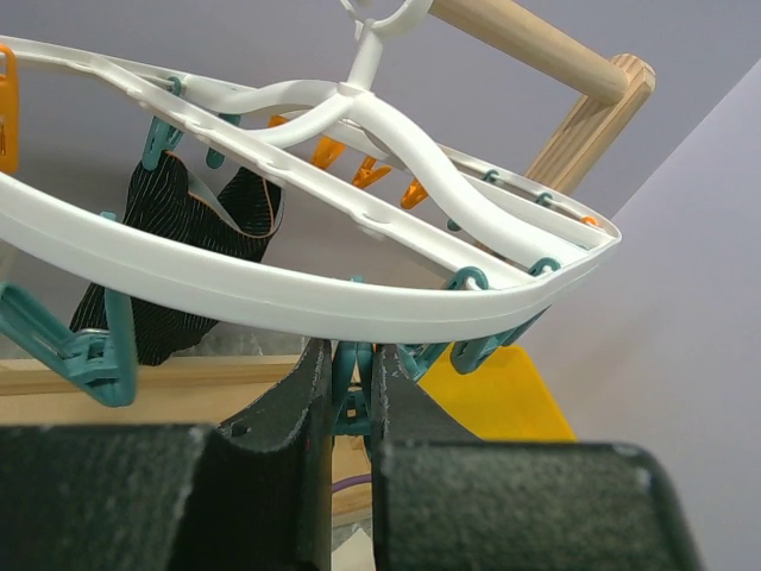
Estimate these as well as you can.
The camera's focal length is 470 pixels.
For alignment with the teal plastic clothespin near column 162, row 139, is a rightward move of the end effector required?
Answer: No.
For alignment with the underwear, is a rightward move of the end effector required?
Answer: No.
